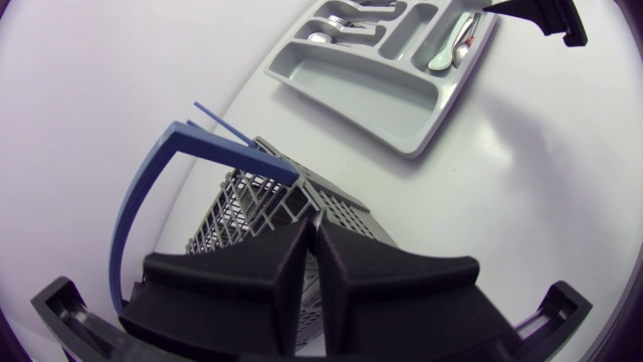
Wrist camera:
**Has point x=274, y=87 got more than 92 cm of space between it and the camera? Write 1 for yes and 0 for no.**
0

**the depth at point x=308, y=139? (Unit: cm) Roughly is fine.**
35

**What's the range from the camera to point x=317, y=146? (Unit: cm) Roughly is fine.**
33

